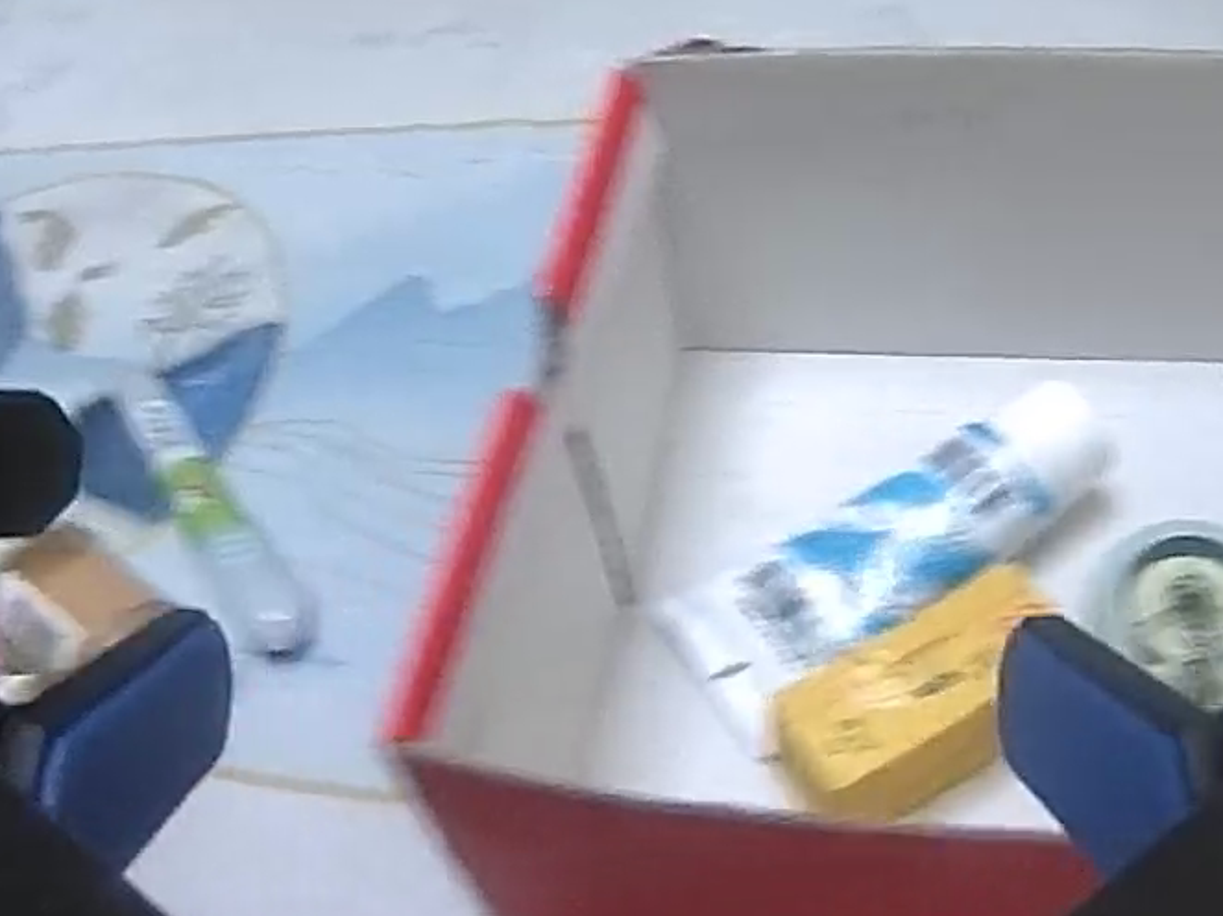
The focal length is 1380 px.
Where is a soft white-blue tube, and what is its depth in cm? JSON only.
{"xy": [889, 529], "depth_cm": 34.4}
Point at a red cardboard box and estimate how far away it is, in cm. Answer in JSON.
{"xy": [760, 898], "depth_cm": 23.7}
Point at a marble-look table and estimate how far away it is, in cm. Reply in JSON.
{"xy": [279, 13], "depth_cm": 65.4}
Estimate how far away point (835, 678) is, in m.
0.307
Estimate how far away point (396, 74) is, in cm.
59.1
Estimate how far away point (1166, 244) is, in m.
0.372
